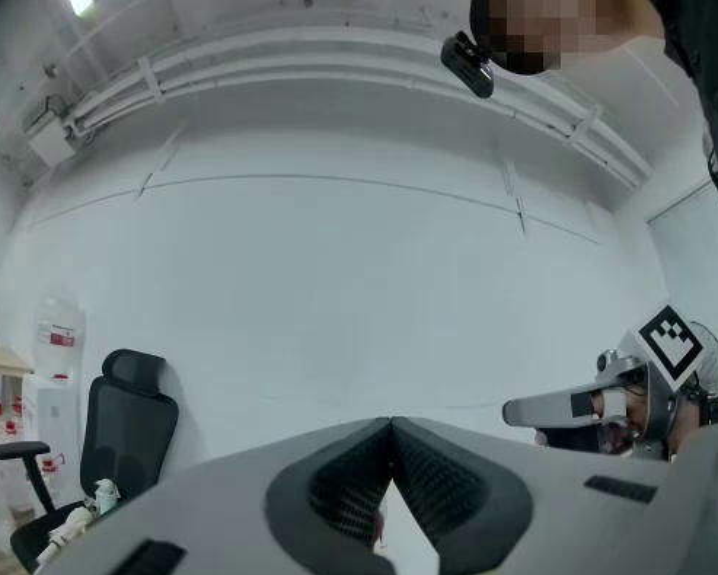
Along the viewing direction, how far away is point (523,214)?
1109 millimetres

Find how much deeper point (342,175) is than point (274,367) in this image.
355 millimetres

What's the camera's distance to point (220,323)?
850 millimetres

